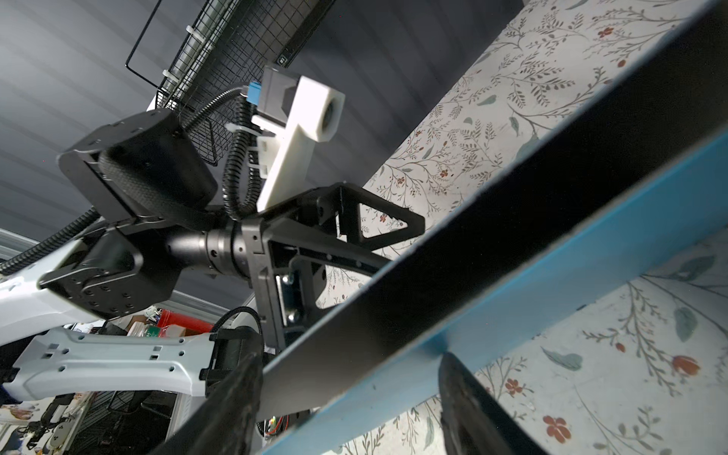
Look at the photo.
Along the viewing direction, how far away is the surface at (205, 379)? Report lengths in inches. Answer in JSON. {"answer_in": 13.1}
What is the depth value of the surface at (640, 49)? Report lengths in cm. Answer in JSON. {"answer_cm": 28.8}
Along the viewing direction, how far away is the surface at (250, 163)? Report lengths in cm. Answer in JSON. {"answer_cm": 18.2}
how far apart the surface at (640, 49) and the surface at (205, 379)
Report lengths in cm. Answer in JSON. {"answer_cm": 64.0}
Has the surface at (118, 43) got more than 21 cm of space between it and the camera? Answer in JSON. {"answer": true}
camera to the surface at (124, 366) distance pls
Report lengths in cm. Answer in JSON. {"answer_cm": 31.8}
